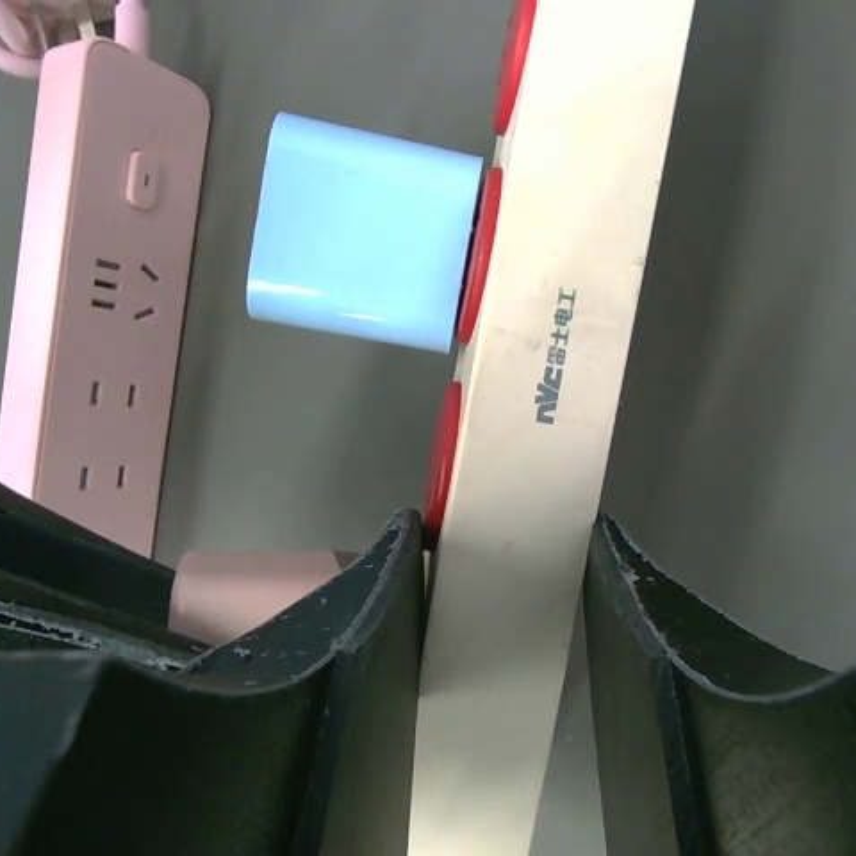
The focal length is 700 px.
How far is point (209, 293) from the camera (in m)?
0.243
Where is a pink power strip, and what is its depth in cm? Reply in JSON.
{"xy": [102, 286], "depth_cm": 21.9}
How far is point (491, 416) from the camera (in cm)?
12.3
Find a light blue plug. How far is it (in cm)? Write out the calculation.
Position in the image: (361, 232)
Edge pixels: (342, 334), (380, 134)
Apparent span = √((380 - 342)² + (334 - 134)²) = 204 px
True span ≈ 3.9 cm
Distance from the camera = focal length × true span / apparent span = 700 × 3.9 / 204 = 13.4 cm
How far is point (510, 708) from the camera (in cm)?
13.0
